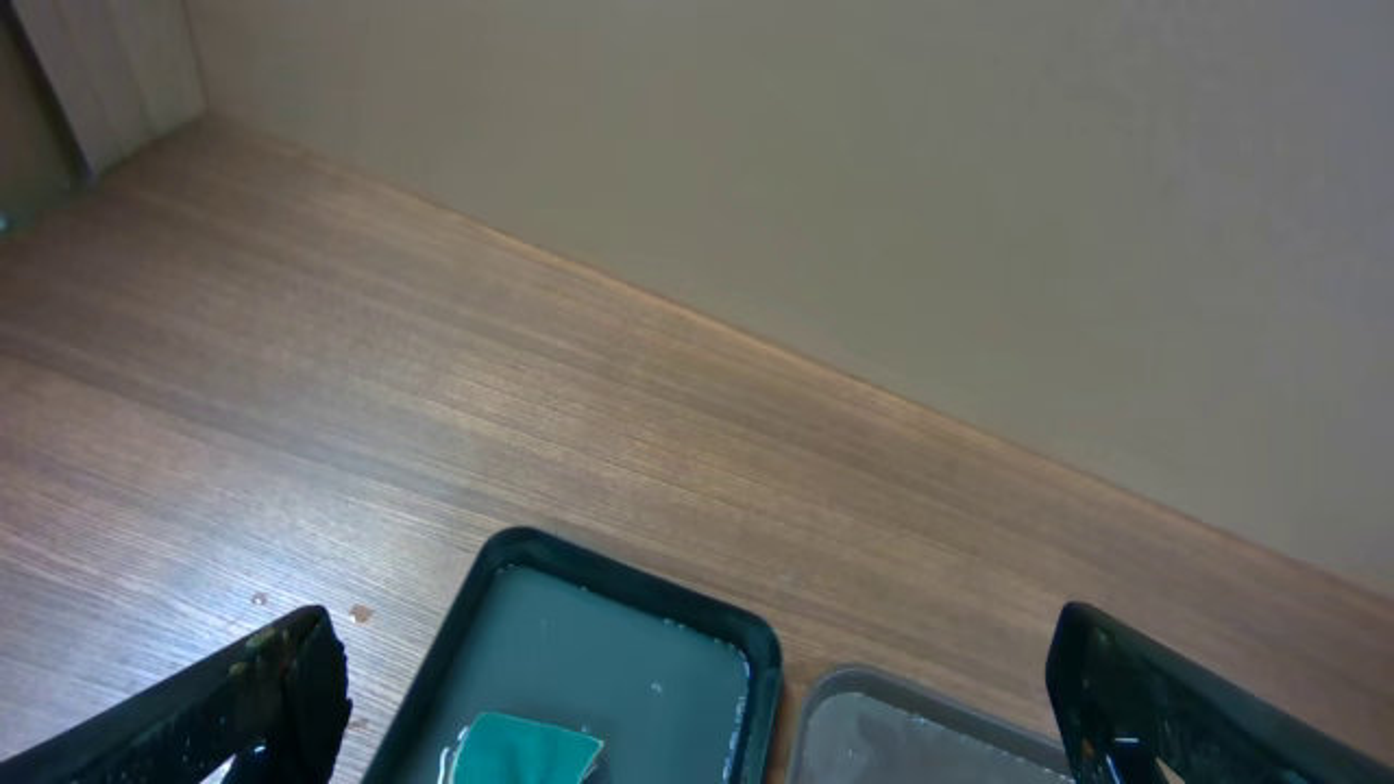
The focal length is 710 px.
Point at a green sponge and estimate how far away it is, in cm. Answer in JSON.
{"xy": [515, 750], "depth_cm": 35.3}
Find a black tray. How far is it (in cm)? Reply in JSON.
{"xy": [530, 547], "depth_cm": 43.4}
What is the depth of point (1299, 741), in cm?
6.0
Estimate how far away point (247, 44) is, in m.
0.57
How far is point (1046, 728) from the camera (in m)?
0.47
